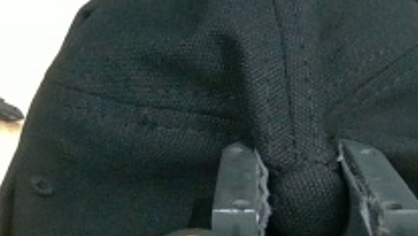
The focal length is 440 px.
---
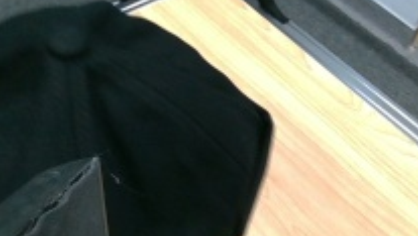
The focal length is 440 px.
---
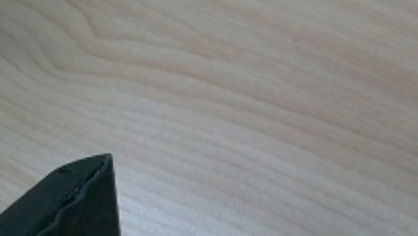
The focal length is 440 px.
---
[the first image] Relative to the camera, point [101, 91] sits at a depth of 132 millimetres.
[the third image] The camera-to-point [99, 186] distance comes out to 87 millimetres.
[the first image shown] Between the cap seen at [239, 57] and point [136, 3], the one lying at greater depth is point [136, 3].
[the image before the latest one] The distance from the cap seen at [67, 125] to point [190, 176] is 59 millimetres.
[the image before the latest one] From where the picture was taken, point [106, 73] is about 190 millimetres away.
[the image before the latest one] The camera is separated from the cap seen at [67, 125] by 181 millimetres.
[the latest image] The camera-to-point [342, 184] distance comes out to 165 millimetres.
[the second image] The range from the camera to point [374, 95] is 1325 millimetres.
